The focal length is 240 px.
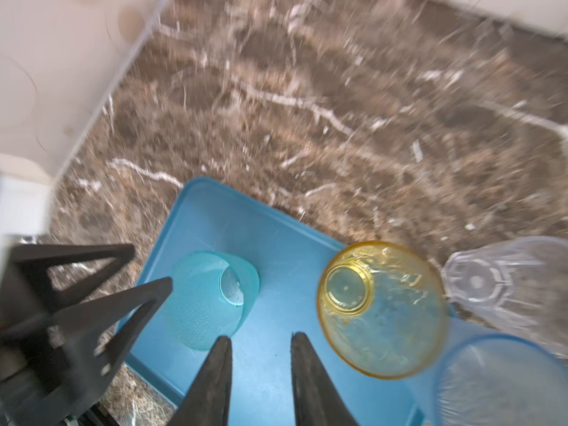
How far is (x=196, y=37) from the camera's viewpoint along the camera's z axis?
1.278 feet

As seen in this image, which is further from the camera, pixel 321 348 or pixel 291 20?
pixel 291 20

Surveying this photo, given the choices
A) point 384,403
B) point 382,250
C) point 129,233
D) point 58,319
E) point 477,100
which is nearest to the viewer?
point 58,319

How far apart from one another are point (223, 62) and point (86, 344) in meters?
0.391

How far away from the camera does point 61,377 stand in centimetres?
11.5

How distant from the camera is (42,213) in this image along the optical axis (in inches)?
4.06

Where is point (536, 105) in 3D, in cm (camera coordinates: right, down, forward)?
(30.3, -12.2, 31.8)

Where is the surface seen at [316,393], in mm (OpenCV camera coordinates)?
(8, 46, 66)

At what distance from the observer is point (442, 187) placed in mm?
315

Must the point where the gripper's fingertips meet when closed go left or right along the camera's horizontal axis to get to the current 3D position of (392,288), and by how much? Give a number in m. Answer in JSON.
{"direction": "right", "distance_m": 0.085}

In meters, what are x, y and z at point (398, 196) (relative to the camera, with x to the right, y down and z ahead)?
(0.143, -0.019, 0.319)

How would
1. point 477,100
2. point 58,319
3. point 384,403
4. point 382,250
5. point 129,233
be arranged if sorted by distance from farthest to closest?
point 129,233 > point 477,100 > point 384,403 > point 382,250 > point 58,319

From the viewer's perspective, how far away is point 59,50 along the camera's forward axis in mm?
351

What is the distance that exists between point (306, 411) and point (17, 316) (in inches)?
5.96

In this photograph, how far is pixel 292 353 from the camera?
8.9 centimetres

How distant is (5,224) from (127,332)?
0.104 m

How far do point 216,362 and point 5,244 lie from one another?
10.9 centimetres

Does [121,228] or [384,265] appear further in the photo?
[121,228]

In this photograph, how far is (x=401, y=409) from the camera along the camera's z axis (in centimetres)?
28.1

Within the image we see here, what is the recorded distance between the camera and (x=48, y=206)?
0.105 m

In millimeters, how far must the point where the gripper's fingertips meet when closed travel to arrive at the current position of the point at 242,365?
252

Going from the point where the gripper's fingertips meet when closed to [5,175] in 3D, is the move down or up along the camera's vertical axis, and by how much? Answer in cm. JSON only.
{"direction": "up", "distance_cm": 6.4}

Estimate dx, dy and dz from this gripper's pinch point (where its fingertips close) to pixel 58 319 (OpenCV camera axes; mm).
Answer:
(-110, 3, 22)

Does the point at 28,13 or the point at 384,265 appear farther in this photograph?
the point at 28,13

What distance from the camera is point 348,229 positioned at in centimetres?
32.0

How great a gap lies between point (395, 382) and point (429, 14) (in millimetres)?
450

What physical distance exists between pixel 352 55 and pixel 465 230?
10.40 inches
